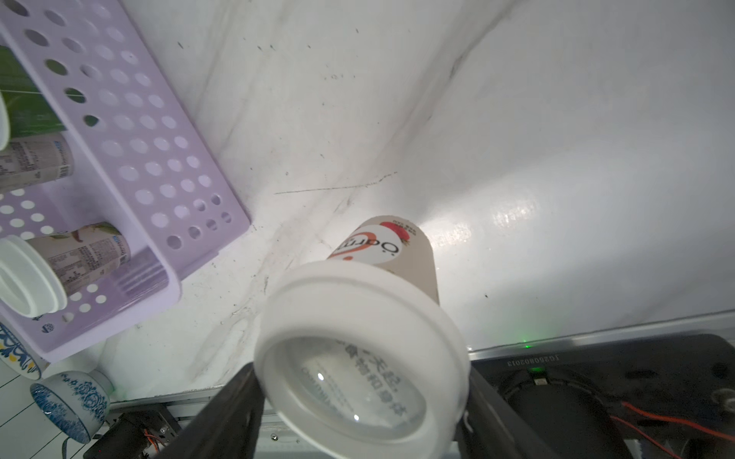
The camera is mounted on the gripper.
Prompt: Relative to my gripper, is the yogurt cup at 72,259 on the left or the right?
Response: left

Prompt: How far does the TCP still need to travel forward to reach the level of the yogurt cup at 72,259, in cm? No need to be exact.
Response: approx. 13 cm

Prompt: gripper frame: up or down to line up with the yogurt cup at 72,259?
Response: down

